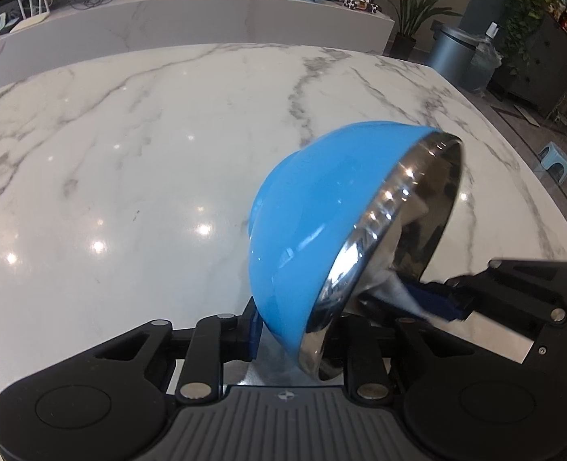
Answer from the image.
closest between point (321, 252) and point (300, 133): point (321, 252)
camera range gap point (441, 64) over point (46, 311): 123.8 centimetres
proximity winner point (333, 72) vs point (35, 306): point (35, 306)
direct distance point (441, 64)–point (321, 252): 185.8 centimetres
